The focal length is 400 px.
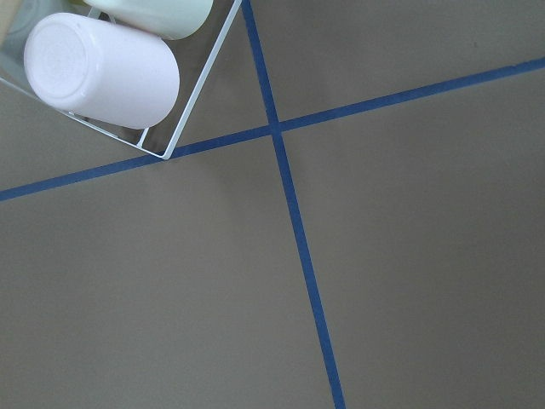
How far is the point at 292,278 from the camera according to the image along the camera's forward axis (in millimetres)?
384

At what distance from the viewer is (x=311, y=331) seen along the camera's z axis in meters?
0.38

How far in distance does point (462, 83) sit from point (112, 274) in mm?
390

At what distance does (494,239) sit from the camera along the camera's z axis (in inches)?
14.65

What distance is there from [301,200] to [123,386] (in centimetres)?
25.4

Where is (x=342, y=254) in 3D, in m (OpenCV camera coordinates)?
(0.067, 0.046, 0.382)

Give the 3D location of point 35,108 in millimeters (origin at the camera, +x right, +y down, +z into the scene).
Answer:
(-246, -102, 409)

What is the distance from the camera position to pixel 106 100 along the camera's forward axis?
0.827ft

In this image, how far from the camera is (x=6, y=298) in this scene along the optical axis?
0.40m

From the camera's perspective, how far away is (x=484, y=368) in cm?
36.9

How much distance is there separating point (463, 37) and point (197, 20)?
0.25 metres

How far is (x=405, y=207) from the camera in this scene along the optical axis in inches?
14.92

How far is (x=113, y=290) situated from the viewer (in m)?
0.40

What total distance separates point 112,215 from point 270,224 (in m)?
0.16

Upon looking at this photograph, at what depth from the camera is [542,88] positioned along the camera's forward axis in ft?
1.23

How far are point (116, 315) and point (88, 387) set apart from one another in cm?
7.7

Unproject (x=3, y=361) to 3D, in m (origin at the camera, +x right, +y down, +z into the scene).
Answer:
(-0.275, 0.158, 0.401)

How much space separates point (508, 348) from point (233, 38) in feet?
1.30
